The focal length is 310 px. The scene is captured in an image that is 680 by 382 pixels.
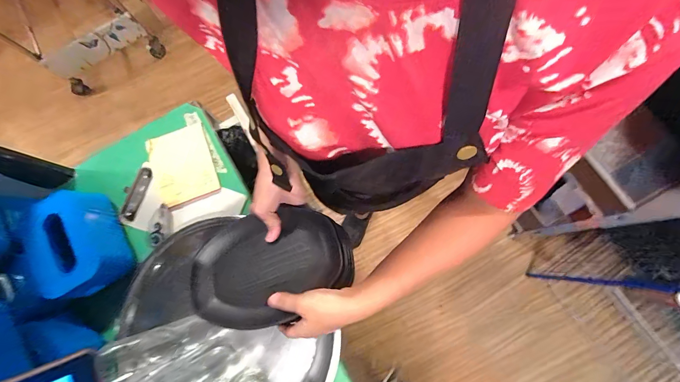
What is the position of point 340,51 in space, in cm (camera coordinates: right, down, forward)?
(0.0, -9.7, 21.6)

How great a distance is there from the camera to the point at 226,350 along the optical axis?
52.3 cm

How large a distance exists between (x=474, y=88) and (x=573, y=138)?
96 mm

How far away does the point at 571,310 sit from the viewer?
1237 millimetres

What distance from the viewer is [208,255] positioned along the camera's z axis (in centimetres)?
45.8

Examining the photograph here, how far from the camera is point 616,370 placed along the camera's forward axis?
1192 mm

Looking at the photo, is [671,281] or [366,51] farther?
[671,281]

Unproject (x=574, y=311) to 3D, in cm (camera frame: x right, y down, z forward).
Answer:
(93.1, 48.0, 122.9)

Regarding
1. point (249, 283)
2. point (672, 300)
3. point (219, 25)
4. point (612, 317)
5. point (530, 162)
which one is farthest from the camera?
point (612, 317)

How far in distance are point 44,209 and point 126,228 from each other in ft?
0.38

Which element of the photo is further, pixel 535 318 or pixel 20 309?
pixel 535 318

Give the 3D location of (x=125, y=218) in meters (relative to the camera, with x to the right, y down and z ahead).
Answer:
(-0.392, 0.051, 0.566)

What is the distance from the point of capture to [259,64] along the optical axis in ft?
0.84

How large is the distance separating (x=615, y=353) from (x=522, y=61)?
1559mm

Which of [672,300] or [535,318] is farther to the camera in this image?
[535,318]

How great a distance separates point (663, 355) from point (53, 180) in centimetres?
189.2

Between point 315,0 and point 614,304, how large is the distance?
1590 millimetres

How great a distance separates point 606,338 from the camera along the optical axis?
1.23 m

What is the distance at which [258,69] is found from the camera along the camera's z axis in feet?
0.86

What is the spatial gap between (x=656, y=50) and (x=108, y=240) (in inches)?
27.93

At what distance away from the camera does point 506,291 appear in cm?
132.3

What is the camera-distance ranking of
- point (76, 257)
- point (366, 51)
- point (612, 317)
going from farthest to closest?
1. point (612, 317)
2. point (76, 257)
3. point (366, 51)

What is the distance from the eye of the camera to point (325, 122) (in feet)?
0.91
